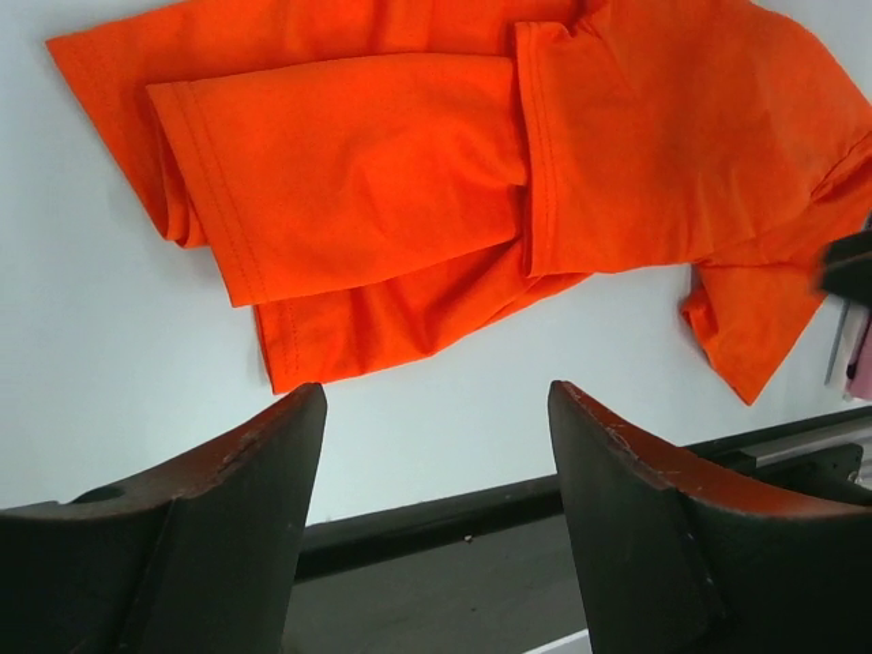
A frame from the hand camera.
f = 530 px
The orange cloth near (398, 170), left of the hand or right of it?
Left
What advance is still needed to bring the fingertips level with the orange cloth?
164 mm
